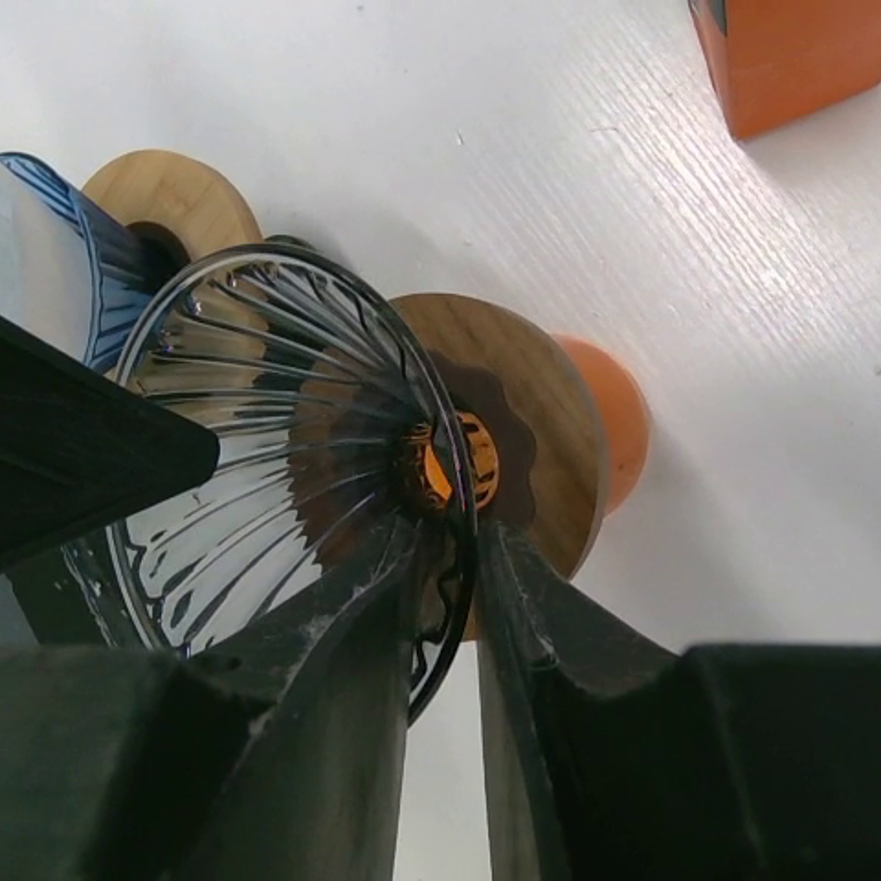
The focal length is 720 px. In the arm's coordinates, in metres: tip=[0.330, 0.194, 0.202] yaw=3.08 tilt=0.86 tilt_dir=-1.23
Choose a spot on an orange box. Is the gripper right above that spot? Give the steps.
Orange box: at (786, 59)
Spot straight below the gripper: (523, 489)
Error right in the picture: about 0.059 m
Error up in the picture: about 0.130 m
Picture right, in the arm's axes = (cos(yaw), sin(yaw)) = (cos(3.08), sin(3.08)) = (-0.998, 0.062)
Picture up, in the arm's axes = (-sin(yaw), cos(yaw)) = (-0.062, -0.998)
Move = error right * picture right + error up * picture up = 0.059 * (-0.998, 0.062) + 0.130 * (-0.062, -0.998) = (-0.067, -0.126) m
Target = tip + move = (0.330, 0.194) + (-0.067, -0.126) = (0.263, 0.068) m
Distance to move = sqrt((-0.067)^2 + (-0.126)^2) = 0.143 m
Lined up (within 0.02 m)? 0.143 >= 0.02, so no
